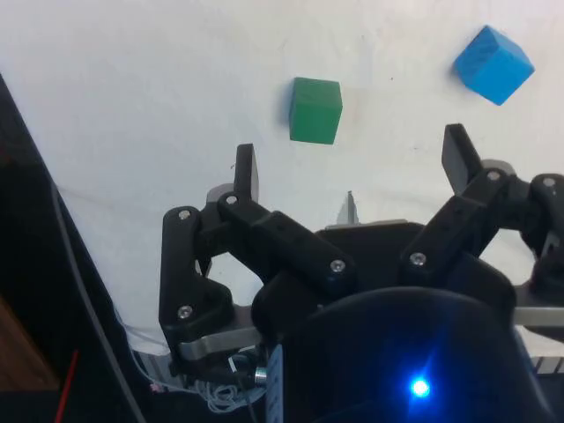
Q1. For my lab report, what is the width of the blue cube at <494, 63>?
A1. around 7.0 centimeters

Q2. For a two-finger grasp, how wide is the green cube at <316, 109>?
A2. around 5.2 centimeters

